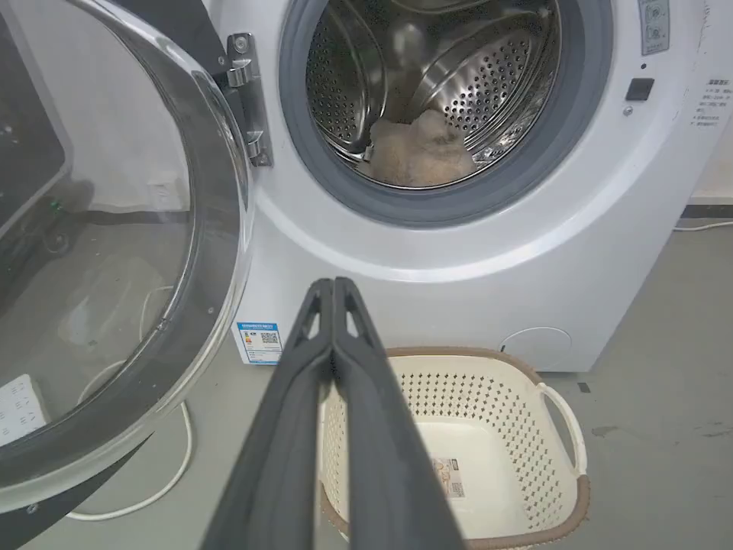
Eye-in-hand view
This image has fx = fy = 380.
**Question:** What is the depth value of the point at 539,257?
**Answer:** About 0.508 m.

**Question:** Under 1 m from the camera, the point at 615,406? Yes or no?
**Answer:** yes

**Question:** Guess how far the point at 393,243 is from the lens.
**Answer:** Around 0.522 m.

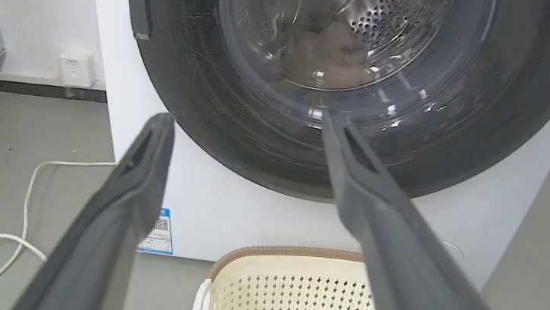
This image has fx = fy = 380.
**Question:** What is the depth value of the point at 502,239?
**Answer:** About 0.606 m.

**Question:** Under 2.1 m from the camera, the point at 34,35? Yes or no?
**Answer:** yes

**Question:** Guess how far the point at 500,220 is from the lens.
**Answer:** Around 0.585 m.

